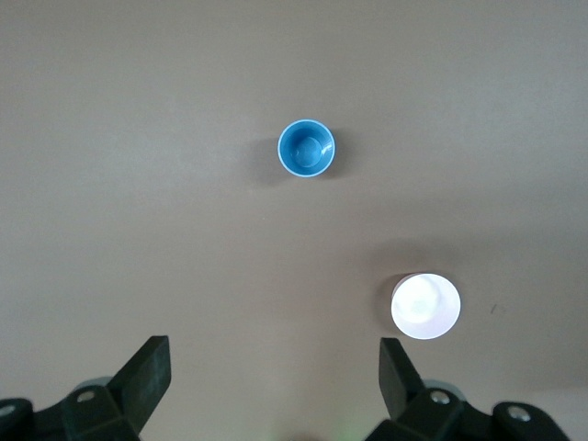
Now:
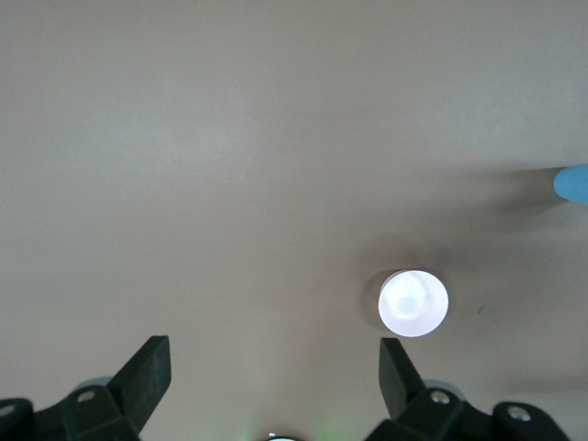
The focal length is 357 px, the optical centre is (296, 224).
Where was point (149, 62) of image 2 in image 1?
[156, 85]
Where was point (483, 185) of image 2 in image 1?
[489, 186]
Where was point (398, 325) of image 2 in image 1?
[411, 328]
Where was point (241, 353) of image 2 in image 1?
[257, 362]
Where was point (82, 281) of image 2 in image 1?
[100, 299]
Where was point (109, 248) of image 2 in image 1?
[126, 265]
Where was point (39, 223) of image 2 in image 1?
[58, 245]
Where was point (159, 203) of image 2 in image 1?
[172, 220]
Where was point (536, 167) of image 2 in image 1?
[540, 166]
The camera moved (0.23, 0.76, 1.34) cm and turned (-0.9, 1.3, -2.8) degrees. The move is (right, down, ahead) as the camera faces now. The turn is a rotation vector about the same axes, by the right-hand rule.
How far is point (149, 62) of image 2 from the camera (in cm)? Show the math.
Same point in image 1: (156, 85)
Lens distortion: small
Corrected for the turn = (156, 85) rotated by (0.9, -1.3, 2.8) degrees = (153, 70)
Parallax in y = 70 - 62 = 8 px, too small to triangulate
Estimated depth: about 58.4 cm
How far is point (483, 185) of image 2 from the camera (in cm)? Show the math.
Same point in image 1: (489, 186)
Lens distortion: small
Corrected for the turn = (489, 186) rotated by (0.9, -1.3, 2.8) degrees = (481, 190)
Parallax in y = 190 - 185 = 5 px, too small to triangulate
Estimated depth: about 60.7 cm
